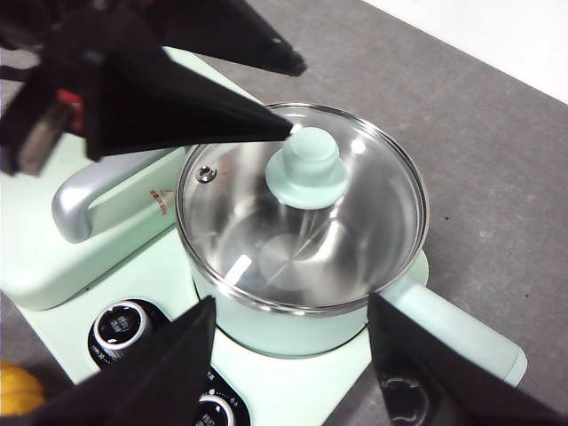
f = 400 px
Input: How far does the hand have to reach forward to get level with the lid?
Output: 4.6 inches
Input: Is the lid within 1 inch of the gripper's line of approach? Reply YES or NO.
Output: YES
